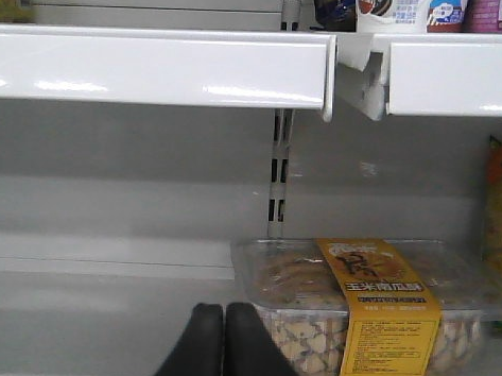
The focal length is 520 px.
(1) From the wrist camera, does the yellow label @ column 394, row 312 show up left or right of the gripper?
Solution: right
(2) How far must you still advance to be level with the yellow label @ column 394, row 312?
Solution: 254 millimetres
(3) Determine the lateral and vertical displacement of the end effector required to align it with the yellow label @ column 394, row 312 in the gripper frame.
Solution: right: 136 millimetres; down: 155 millimetres
